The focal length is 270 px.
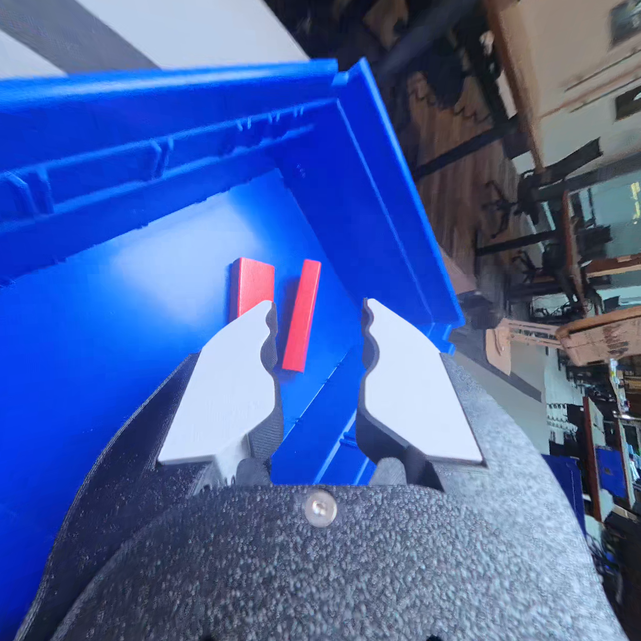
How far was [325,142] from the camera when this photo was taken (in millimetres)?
209

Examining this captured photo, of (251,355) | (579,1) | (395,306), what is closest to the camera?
(251,355)

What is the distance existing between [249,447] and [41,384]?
13.8 centimetres

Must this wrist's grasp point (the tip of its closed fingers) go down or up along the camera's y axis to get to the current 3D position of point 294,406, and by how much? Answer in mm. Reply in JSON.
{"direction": "down", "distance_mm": 82}

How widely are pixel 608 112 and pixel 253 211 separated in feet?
19.405

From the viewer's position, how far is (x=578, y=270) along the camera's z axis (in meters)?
2.478

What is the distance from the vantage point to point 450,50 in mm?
1437

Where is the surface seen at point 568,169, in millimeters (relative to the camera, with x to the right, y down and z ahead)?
(2476, -1504, 2683)

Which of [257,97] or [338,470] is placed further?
[338,470]

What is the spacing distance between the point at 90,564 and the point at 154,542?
12 millimetres

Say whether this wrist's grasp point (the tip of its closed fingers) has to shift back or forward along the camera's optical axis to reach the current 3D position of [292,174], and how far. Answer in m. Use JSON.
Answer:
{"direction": "forward", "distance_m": 0.097}

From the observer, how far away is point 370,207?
222mm

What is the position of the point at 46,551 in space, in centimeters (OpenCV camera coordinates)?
(-13.2, 11.2, 13.0)

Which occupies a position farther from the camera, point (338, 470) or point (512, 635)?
point (338, 470)

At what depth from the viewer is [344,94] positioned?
7.23 inches

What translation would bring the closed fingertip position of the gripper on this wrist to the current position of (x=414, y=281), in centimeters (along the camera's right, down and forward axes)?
(8.5, -2.7, 9.8)

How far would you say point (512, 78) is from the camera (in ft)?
3.773

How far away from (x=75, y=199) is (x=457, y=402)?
0.517 ft

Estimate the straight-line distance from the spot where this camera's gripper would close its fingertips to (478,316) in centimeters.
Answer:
56.6

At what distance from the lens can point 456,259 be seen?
246.7cm

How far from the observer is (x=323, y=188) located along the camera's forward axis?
0.234m

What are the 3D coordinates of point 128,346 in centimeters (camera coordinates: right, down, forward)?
(-11.4, 1.5, 15.9)

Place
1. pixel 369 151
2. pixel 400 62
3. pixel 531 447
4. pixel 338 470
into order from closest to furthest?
pixel 531 447
pixel 338 470
pixel 369 151
pixel 400 62

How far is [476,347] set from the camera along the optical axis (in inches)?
25.72

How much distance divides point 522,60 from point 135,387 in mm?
2007

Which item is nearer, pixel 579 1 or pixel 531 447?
pixel 531 447

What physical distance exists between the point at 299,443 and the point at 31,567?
14.5 cm
